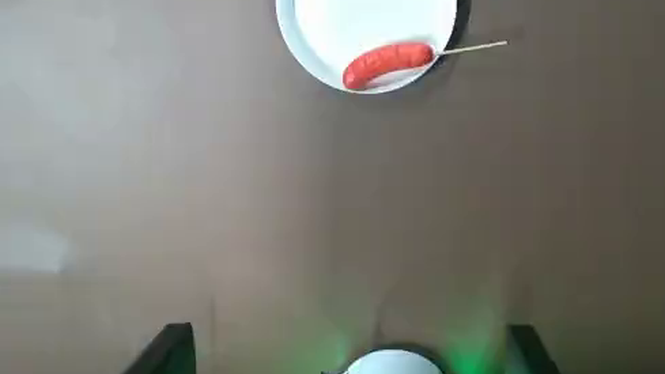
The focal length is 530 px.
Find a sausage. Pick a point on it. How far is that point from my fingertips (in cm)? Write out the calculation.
Where the fingertips would meet: at (353, 329), depth ≈ 15.6 cm
Sausage: at (395, 57), depth ≈ 54.0 cm
Forward = object depth - fingertip depth = 54.0 - 15.6 = 38.4 cm
Right of the fingertips ≈ 2.1 cm
Down from the fingertips ≈ -14.4 cm
Distance = √(forward² + right² + down²) = √(38.4² + 2.1² + (-14.4)²) = 41.1 cm
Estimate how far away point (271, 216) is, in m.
0.637
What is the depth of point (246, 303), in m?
0.679
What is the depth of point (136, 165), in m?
0.624
